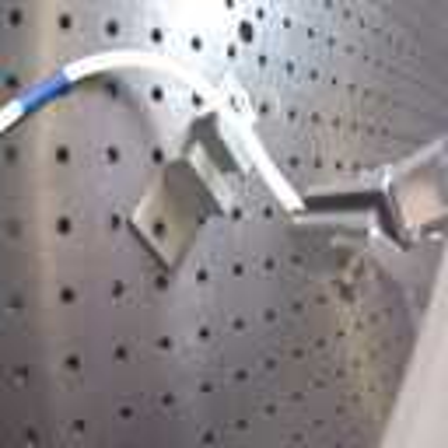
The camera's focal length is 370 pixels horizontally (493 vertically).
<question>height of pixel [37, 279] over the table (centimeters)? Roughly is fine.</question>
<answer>Its height is 0 cm.</answer>
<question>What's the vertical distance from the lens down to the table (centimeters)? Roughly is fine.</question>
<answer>It's 17 cm up.</answer>
